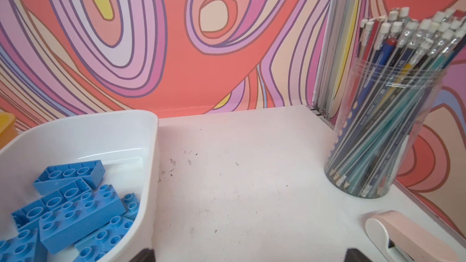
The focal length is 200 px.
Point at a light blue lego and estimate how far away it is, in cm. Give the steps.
Position in the image: (65, 224)
Edge pixels: (70, 201), (88, 234)
Span in the image = √((88 − 70)² + (234 − 201)²) = 38 px
Actual span ≈ 3.5 cm
Depth = focal length × actual span ÷ span in the image = 200 × 3.5 ÷ 38 = 18.4 cm
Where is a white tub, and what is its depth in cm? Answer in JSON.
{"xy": [114, 138], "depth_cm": 31.6}
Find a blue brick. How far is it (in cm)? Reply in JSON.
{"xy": [57, 175], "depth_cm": 25.2}
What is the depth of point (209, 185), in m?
0.274
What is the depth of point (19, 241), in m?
0.188
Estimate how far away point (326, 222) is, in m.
0.230
